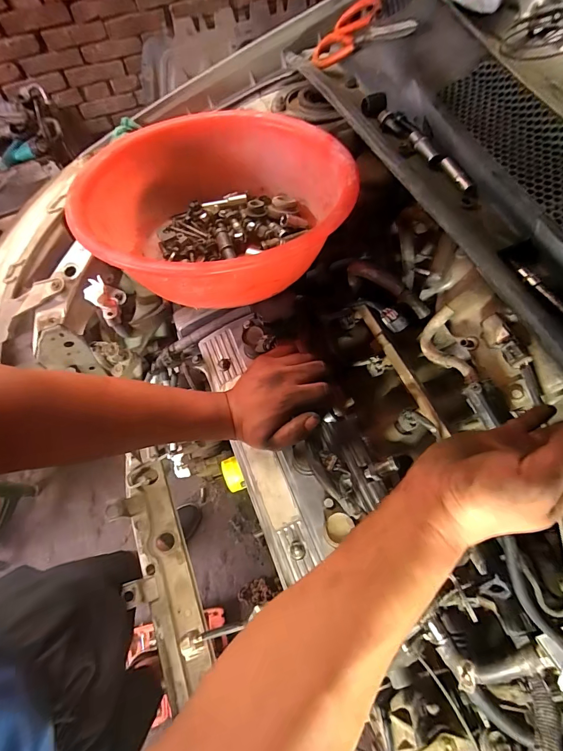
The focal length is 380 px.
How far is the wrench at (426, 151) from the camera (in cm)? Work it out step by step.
Edge pixels: (366, 96), (475, 204)
Real span across the view: about 17.1 cm
Apparent span = sqrt((475 - 366)^2 + (204 - 96)^2) = 153 px
Depth = focal length * real span / apparent span = 380 * 17.1 / 153 = 42.5 cm
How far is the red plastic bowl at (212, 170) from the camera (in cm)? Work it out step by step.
Edge pixels: (65, 202), (356, 202)
Real span across the view: about 40.9 cm
Apparent span = 356 - 65 = 291 px
Depth = focal length * real span / apparent span = 380 * 40.9 / 291 = 53.4 cm
